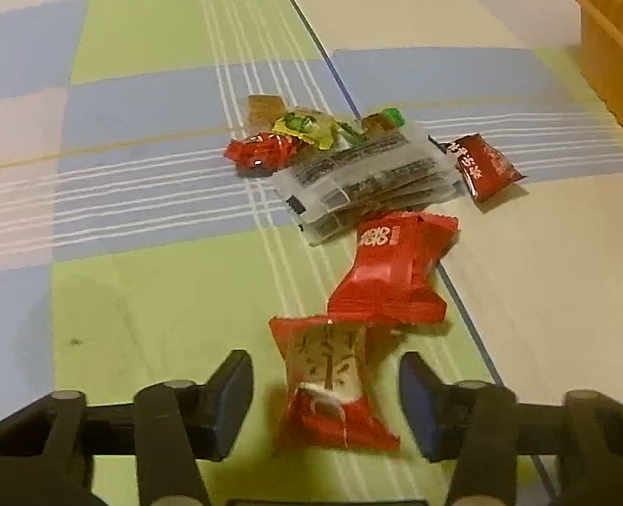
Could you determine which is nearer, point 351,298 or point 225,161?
point 351,298

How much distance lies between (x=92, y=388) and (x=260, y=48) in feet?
0.831

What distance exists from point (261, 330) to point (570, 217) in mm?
177

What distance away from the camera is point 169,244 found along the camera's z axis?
23.0 cm

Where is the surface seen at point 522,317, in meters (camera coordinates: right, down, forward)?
(0.094, 0.030, 0.218)

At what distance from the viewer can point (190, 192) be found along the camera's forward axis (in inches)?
9.86

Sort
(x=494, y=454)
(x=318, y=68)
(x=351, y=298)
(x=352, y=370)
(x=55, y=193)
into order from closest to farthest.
(x=494, y=454) → (x=352, y=370) → (x=351, y=298) → (x=55, y=193) → (x=318, y=68)

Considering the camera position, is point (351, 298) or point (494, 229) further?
point (494, 229)

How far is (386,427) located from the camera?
18.5cm

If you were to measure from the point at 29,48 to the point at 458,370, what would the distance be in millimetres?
361

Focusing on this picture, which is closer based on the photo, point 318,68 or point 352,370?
point 352,370

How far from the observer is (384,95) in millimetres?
313

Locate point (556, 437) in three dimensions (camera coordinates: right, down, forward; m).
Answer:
(0.048, 0.037, 0.090)

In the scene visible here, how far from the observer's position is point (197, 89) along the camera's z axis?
0.999 ft

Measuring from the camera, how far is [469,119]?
304 millimetres

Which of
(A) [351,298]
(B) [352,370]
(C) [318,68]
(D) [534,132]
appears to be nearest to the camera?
(B) [352,370]

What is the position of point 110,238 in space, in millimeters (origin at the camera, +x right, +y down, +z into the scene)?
(-94, -6, 229)

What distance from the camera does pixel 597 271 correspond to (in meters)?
0.236

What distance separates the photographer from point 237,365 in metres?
0.134

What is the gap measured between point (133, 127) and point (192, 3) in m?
0.166

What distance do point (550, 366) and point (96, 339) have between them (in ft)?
0.626

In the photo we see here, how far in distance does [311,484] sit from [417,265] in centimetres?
9.4

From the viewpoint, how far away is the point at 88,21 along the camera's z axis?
0.352m
